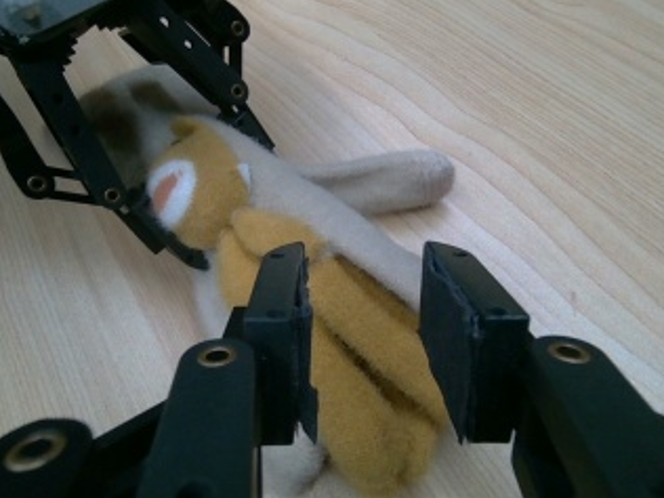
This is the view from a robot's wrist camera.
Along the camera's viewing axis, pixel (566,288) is 17.4 centimeters out.
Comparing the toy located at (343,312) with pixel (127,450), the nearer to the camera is pixel (127,450).
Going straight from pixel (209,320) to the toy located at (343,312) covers 6.4 centimeters.
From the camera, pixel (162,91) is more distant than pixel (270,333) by 11.5 centimeters.
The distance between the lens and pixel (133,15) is 14.9 centimeters.
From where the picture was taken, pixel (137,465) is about 6.4 centimeters away.
